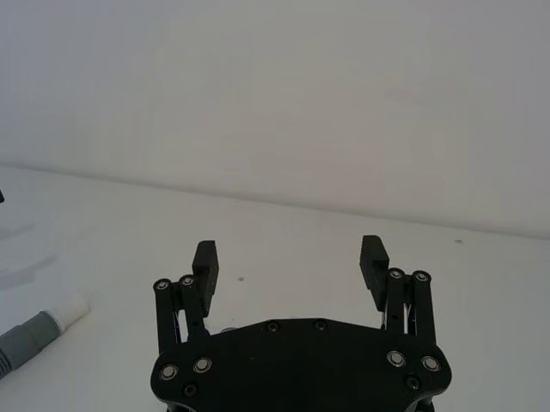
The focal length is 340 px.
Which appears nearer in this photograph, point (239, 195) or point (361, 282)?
point (361, 282)

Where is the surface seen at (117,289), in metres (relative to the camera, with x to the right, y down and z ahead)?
(-0.165, 0.087, 0.347)

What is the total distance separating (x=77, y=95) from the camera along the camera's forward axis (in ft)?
1.647

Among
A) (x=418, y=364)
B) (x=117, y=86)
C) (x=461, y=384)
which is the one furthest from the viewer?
(x=117, y=86)

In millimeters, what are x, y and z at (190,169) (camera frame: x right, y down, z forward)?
(-136, -57, 530)

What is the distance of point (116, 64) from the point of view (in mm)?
467

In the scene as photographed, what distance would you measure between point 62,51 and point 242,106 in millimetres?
268

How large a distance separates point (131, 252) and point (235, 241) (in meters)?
0.123

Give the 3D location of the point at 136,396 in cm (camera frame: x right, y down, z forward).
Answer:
(-10.8, 14.8, 25.7)

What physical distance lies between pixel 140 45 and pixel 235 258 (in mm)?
312

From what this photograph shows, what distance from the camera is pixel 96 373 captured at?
27.2cm

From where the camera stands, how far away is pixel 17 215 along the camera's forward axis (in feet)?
1.468

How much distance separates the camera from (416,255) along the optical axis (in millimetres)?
413

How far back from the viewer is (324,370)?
0.333 ft

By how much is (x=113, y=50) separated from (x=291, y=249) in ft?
1.186

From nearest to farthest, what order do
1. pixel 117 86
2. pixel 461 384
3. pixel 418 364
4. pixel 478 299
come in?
pixel 418 364 < pixel 461 384 < pixel 478 299 < pixel 117 86

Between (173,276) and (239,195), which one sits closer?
(173,276)

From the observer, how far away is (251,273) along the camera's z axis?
37.4 centimetres

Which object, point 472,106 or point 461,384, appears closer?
point 461,384

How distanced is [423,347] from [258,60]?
0.400 metres

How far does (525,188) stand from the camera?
0.443 metres

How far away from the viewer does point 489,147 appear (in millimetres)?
428

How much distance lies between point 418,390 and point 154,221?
0.409 meters
